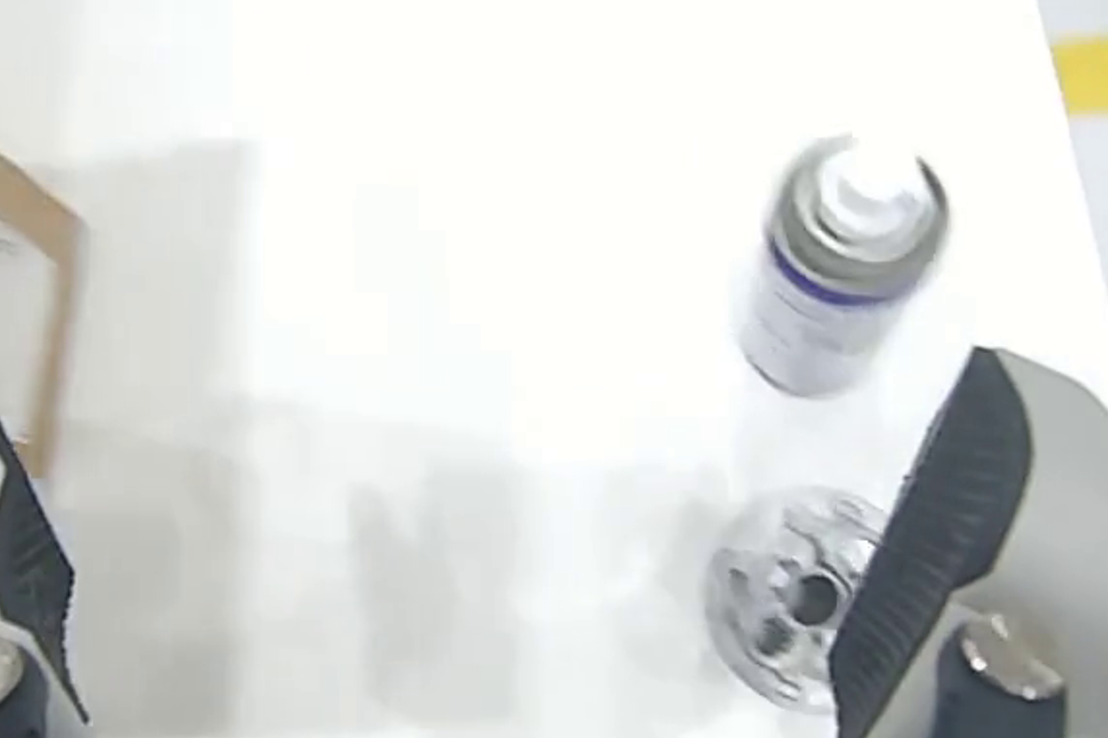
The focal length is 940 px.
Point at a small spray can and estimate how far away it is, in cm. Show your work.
Position in the image: (857, 227)
Endpoints: (763, 242), (911, 295)
Apparent span = √((911 − 763)² + (295 − 242)²) = 157 px
Physical span ≈ 3.9 cm
Depth = focal length × physical span ÷ apparent span = 940 × 3.9 ÷ 157 = 23.4 cm
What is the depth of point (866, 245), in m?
0.228
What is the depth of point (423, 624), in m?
0.313
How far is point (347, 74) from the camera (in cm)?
38.0
